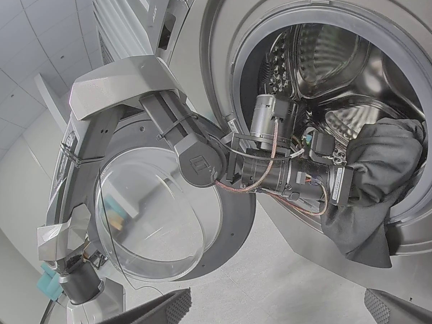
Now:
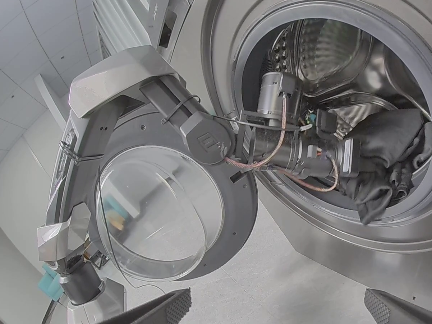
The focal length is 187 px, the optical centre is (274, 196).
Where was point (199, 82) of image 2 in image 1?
[198, 85]
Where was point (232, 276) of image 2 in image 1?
[231, 276]
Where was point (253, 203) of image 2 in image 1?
[251, 205]
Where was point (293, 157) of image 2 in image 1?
moved
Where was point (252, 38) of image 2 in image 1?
[250, 42]
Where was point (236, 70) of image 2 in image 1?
[234, 73]
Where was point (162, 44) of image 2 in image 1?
[161, 46]
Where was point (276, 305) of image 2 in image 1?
[274, 306]
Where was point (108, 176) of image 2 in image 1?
[107, 177]
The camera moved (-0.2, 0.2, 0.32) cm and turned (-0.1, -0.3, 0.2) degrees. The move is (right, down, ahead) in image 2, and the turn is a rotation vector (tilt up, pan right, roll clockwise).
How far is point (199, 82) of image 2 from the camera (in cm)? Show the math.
In image 1: (198, 85)
Lens distortion: too large to triangulate
Depth: about 31.4 cm
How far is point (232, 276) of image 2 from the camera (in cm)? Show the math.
In image 1: (231, 276)
Lens distortion: too large to triangulate
Depth: about 78.1 cm
